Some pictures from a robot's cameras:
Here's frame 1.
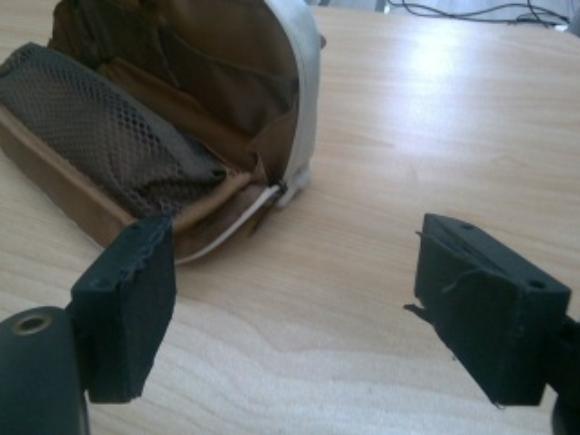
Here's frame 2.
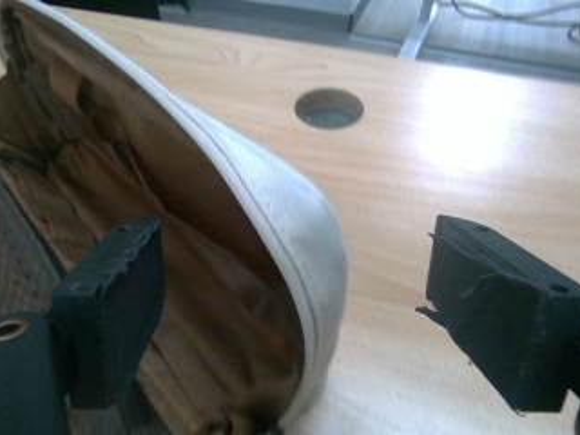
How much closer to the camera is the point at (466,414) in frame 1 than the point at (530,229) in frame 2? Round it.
5 centimetres
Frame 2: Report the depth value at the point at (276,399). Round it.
12 centimetres
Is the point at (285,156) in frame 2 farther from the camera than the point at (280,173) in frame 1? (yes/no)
yes
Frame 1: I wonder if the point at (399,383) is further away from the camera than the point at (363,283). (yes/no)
no
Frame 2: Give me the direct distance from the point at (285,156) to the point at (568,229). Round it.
16 centimetres
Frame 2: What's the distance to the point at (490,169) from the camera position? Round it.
25 centimetres
